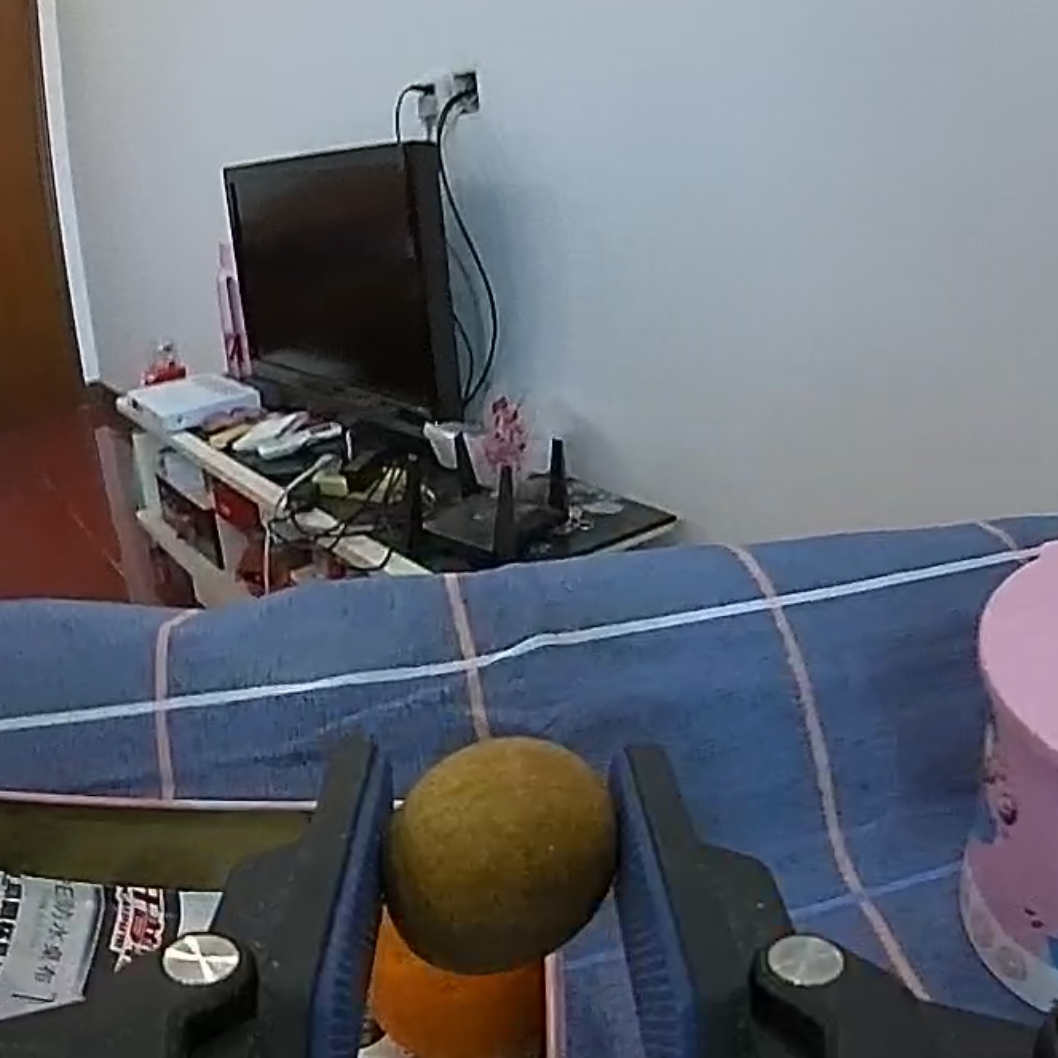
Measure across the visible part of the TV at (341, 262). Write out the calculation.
Actual size ~ 48.0 cm
Opposite edges: (331, 152), (355, 416)
Size in the image = sqrt((355 - 331)**2 + (416 - 152)**2) = 265 px
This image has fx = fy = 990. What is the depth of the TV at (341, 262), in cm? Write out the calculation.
Distance = focal length * actual size / size in the image = 990 * 48.0 / 265 = 179.3 cm
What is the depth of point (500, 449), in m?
1.45
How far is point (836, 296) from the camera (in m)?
1.07
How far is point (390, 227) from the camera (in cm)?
153.6
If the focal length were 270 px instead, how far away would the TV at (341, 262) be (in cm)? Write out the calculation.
Distance = focal length * actual size / size in the image = 270 * 48.0 / 265 = 48.9 cm
